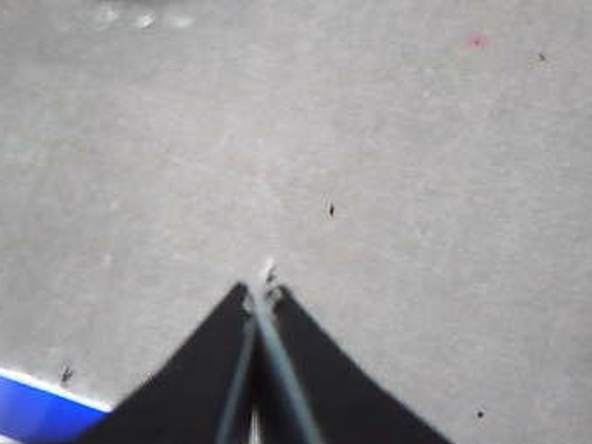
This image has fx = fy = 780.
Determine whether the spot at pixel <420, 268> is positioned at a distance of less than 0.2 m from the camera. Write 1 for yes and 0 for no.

0

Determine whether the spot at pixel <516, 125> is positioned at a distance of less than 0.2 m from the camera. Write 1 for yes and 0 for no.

0

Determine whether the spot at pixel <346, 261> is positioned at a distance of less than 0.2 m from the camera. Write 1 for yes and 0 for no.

0

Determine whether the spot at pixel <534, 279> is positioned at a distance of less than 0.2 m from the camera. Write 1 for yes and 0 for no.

0

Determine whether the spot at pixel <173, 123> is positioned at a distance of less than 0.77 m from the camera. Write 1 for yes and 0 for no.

1

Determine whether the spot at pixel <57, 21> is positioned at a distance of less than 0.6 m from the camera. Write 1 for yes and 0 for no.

1

